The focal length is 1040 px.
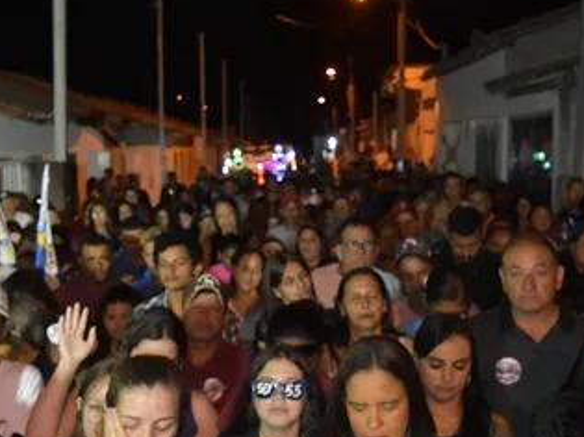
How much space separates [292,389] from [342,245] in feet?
11.8

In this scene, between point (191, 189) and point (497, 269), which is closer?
point (497, 269)

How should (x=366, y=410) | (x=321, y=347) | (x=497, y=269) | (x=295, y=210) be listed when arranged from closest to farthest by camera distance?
(x=366, y=410), (x=321, y=347), (x=497, y=269), (x=295, y=210)

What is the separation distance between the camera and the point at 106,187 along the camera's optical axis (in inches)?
785

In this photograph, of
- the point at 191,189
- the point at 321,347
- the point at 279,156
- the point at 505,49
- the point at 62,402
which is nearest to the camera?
the point at 62,402

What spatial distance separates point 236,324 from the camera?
6.89 metres

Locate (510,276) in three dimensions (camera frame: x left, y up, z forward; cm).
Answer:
(-114, -30, 538)

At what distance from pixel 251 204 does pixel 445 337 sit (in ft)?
34.7

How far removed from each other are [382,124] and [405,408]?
50.7 m

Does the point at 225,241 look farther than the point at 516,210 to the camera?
No

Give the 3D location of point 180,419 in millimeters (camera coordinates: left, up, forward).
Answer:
(408, -739, 3829)

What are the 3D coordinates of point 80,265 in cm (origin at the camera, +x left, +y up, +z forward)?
(178, -40, 887)

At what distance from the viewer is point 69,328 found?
4547mm

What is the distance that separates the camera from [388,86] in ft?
134

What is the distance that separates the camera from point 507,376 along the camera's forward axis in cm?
509

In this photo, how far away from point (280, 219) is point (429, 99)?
73.3 feet

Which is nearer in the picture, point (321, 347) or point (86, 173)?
point (321, 347)

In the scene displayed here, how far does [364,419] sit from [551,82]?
55.3 feet

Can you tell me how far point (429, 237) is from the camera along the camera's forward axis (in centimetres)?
963

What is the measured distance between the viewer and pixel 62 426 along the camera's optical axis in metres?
4.45

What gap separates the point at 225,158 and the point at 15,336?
44.0 metres

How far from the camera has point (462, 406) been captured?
452cm

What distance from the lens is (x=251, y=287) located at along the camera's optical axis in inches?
280
